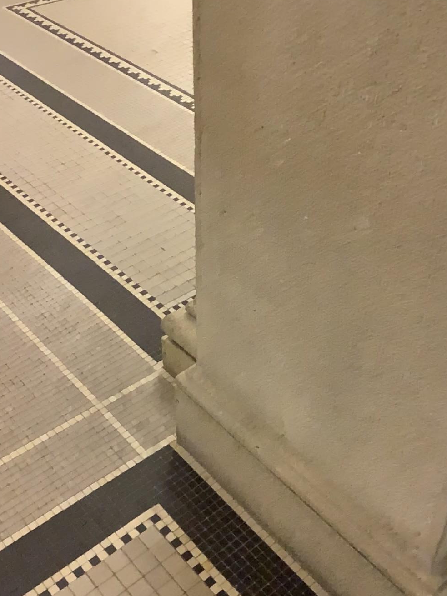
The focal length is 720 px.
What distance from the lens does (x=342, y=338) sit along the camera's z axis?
1158 mm

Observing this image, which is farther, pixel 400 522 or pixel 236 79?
pixel 400 522

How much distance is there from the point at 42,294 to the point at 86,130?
109cm

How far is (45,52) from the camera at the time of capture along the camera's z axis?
12.2 feet

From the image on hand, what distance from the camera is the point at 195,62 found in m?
1.12

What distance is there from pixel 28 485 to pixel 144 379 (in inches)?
16.4

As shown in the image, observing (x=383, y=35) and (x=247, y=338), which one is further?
(x=247, y=338)

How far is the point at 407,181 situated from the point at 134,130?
7.43 feet

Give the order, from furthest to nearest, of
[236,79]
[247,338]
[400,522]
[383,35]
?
[247,338] > [400,522] > [236,79] > [383,35]

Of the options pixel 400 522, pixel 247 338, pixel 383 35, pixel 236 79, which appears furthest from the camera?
pixel 247 338

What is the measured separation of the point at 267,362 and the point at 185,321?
0.51m

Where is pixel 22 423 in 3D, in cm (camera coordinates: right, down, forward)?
(-50, 32, 180)

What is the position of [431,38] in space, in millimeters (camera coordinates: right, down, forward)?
(230, -287, 813)

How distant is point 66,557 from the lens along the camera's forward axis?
1.52 metres

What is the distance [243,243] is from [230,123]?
21cm

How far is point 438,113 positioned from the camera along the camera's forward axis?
0.85 m

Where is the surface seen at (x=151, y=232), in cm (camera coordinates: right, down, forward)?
(-24, -22, 246)

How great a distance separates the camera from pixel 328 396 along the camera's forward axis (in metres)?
1.25

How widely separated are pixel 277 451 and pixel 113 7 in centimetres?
349

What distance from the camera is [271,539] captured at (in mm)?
1543

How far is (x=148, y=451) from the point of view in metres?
1.75

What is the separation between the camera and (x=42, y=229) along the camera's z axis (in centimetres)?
247
